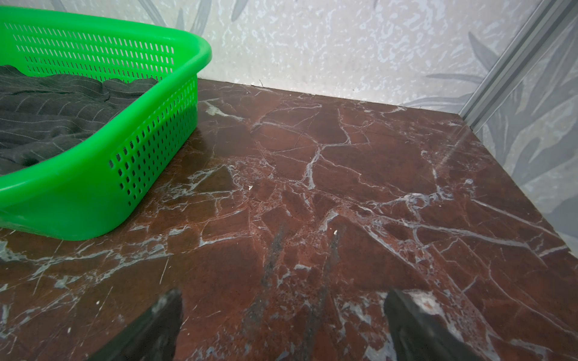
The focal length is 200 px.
To aim directly at the green basket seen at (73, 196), the end effector must shift, in its own camera frame, up.
Counting only the direction the gripper points, the green basket is ahead of the jaw tips by 0.06 m.
Aligning the TCP with the green basket requires a shift to the left.
